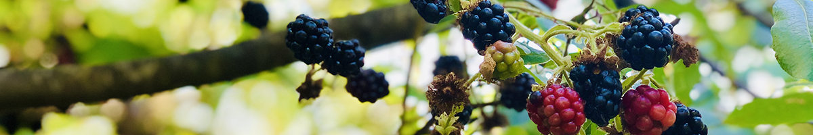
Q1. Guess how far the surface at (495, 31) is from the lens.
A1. approximately 229 millimeters

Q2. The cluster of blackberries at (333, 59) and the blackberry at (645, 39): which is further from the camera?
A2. the cluster of blackberries

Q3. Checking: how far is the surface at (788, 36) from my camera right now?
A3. approximately 223 millimeters

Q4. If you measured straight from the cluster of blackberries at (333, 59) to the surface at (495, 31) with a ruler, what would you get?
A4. approximately 80 millimeters

